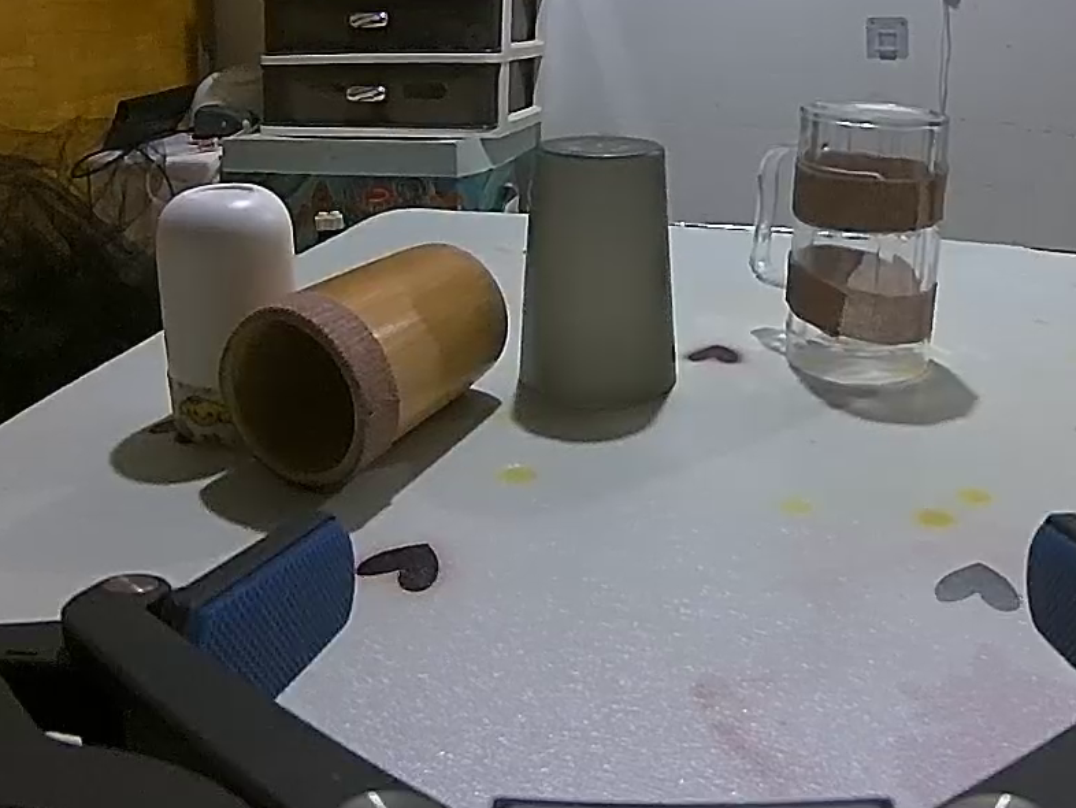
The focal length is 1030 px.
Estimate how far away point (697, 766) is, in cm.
23.7
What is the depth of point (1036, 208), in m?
1.303
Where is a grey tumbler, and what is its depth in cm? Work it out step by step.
Pixel: (597, 344)
Edge pixels: (524, 273), (670, 273)
Apparent size = 670 - 524 = 146 px
True size ~ 6.5 cm
Depth = focal length * true size / apparent size = 1030 * 6.5 / 146 = 45.9 cm
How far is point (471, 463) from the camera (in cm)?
39.3
